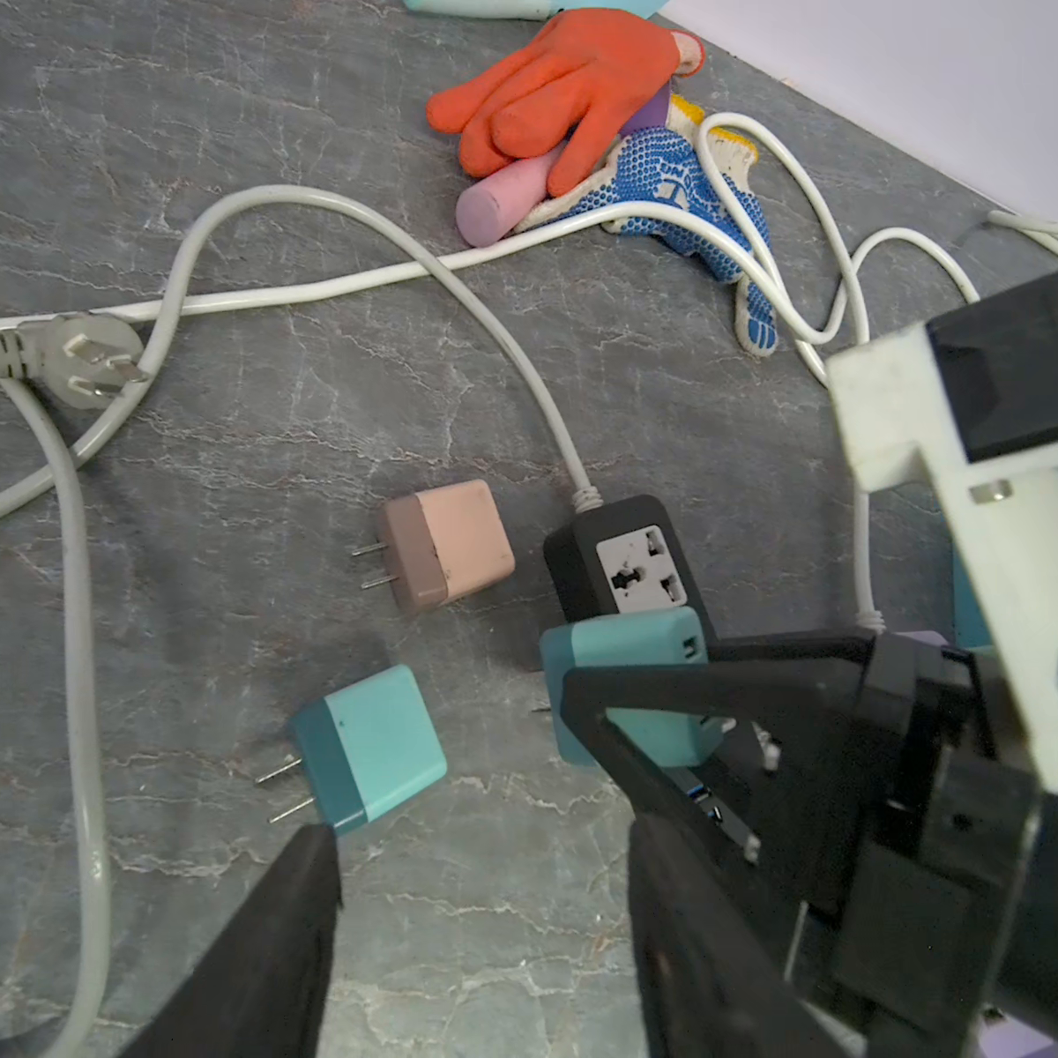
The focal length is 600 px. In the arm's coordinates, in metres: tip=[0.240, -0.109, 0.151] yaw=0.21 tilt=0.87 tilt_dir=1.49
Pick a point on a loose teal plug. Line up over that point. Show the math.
Loose teal plug: at (366, 747)
Spot straight below the gripper: (355, 810)
Error right in the image ≈ 0.002 m
Error up in the image ≈ 0.018 m
Image right, in the arm's axes = (cos(yaw), sin(yaw)) = (cos(0.21), sin(0.21)) = (0.978, 0.208)
Image up, in the arm's axes = (-sin(yaw), cos(yaw)) = (-0.208, 0.978)
Move = error right * image right + error up * image up = 0.002 * (0.978, 0.208) + 0.018 * (-0.208, 0.978) = (-0.002, 0.018) m
Goal = tip + move = (0.240, -0.109) + (-0.002, 0.018) = (0.238, -0.091) m
Length of the move = sqrt((-0.002)^2 + 0.018^2) = 0.018 m
Lined up before the move (within 0.02 m)? 0.018 < 0.02, so yes
